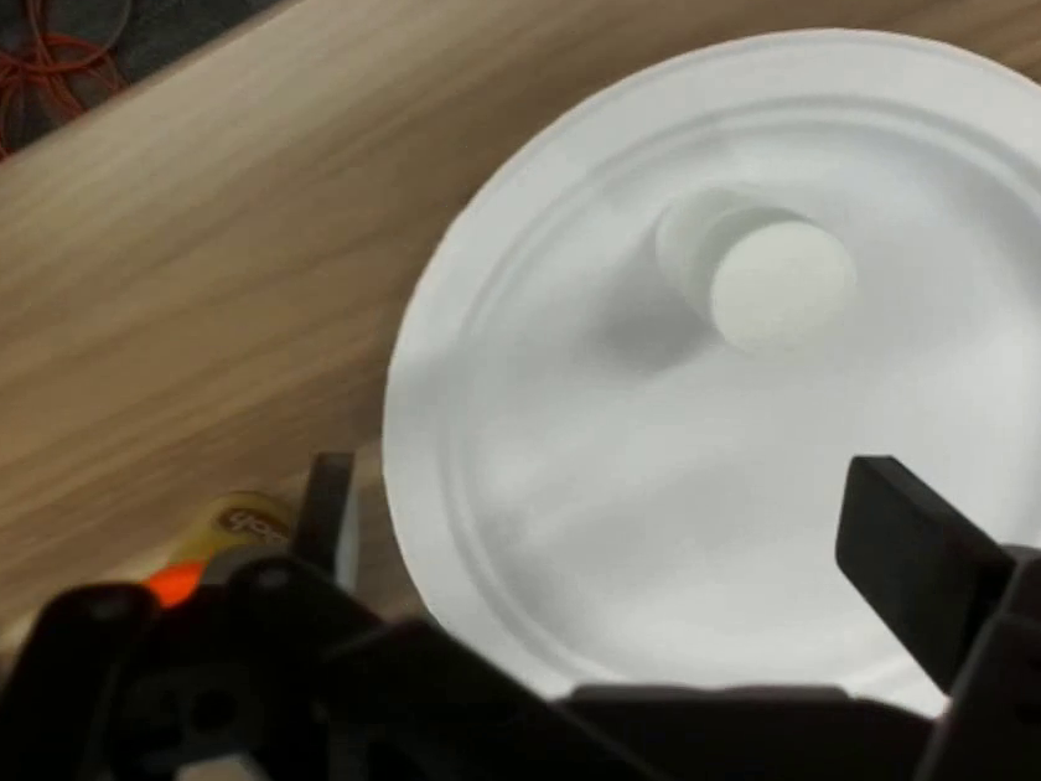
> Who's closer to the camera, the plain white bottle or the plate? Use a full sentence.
The plain white bottle and the plate differ in depth, and the closer of them is the plain white bottle.
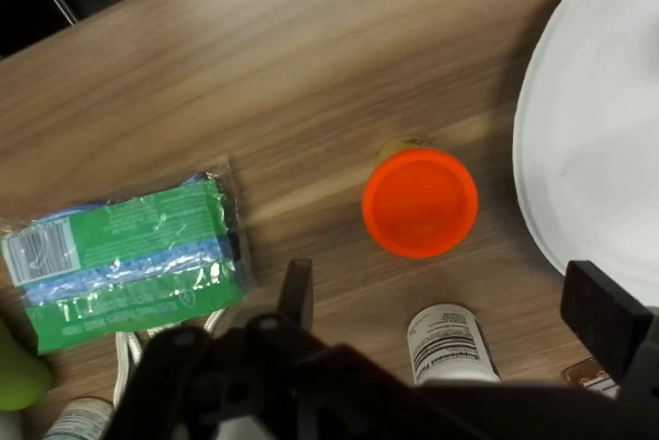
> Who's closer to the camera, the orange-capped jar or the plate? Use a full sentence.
The orange-capped jar and the plate differ in depth, and the closer of them is the orange-capped jar.
